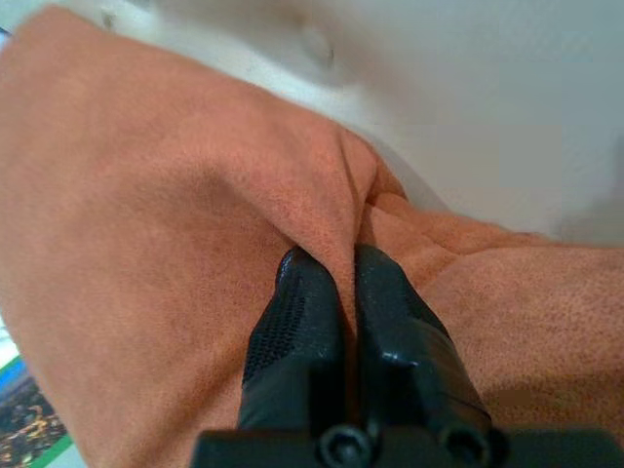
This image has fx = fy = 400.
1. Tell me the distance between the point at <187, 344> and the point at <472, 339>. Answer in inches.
Around 2.6 inches, point to point.
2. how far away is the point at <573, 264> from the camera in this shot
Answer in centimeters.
Approximately 7.9 centimeters.
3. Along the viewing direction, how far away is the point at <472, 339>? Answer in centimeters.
Roughly 8.2 centimeters.
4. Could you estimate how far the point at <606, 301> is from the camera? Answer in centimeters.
I'd say 6.8 centimeters.
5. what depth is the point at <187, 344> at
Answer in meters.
0.097 meters, roughly.
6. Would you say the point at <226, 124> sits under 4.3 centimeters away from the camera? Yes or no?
no
